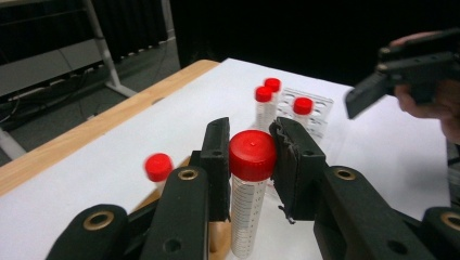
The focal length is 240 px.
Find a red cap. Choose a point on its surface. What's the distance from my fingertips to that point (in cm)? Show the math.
Where the fingertips would meet: pixel (250, 145), depth: about 11.4 cm
Red cap: pixel (158, 164), depth: about 17.7 cm
Forward = object depth - fingertip depth = 17.7 - 11.4 = 6.3 cm
Right of the fingertips: about -6.3 cm
Down from the fingertips: about 1.8 cm
Straight-line distance = sqrt(forward^2 + right^2 + down^2) = sqrt(6.3^2 + (-6.3)^2 + 1.8^2) = 9.1 cm
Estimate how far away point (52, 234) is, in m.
0.274
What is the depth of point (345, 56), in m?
0.880
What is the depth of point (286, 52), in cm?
105.5
